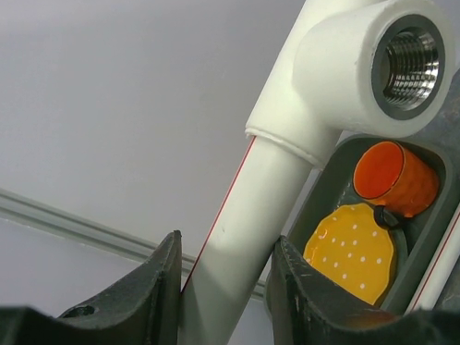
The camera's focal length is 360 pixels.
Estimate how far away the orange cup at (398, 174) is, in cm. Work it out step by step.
Physical size ≈ 7.8 cm
Edges: (383, 205), (410, 152)
Apparent size = √((410 - 383)² + (205 - 152)²) = 59 px
Distance = focal length · physical size / apparent size = 360 · 7.8 / 59 = 47.6 cm
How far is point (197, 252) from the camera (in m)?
0.701
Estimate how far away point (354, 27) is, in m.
0.098
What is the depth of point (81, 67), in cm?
50.2
